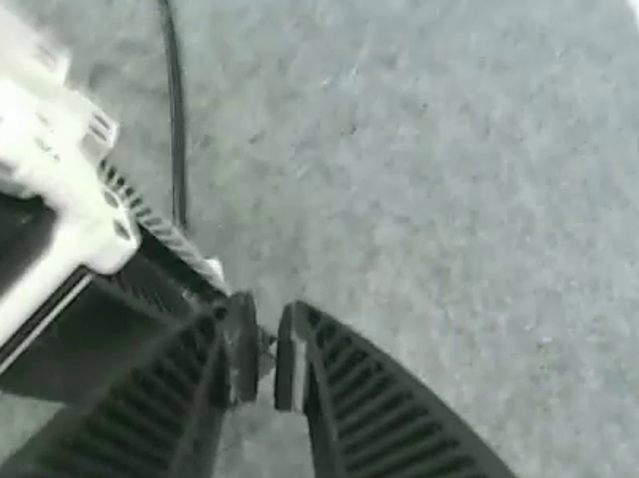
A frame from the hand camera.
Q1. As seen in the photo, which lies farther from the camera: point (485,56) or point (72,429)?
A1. It would be point (485,56).

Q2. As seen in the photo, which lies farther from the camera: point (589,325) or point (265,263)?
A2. It would be point (589,325).

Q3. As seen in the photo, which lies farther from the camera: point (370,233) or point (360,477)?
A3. It would be point (370,233).

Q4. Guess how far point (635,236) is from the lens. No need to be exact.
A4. 42 centimeters or so.

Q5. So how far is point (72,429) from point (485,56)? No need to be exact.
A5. roughly 36 centimeters

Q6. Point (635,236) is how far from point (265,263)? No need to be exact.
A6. About 24 centimeters, straight-line.

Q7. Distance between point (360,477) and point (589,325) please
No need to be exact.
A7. About 34 centimeters, straight-line.

